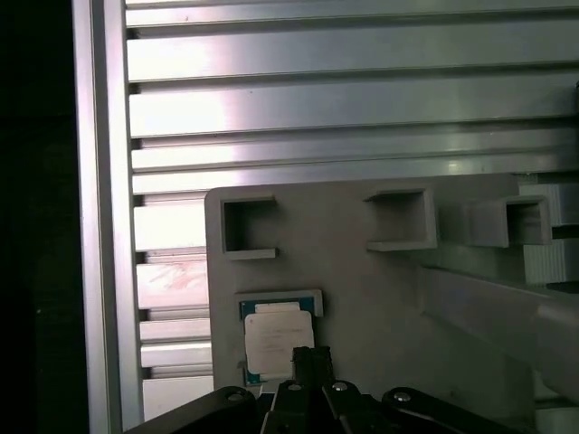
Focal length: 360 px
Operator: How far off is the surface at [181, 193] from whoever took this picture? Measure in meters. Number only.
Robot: 0.251
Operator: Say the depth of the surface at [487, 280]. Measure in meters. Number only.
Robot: 0.167
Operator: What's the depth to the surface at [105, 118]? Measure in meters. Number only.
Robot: 0.251
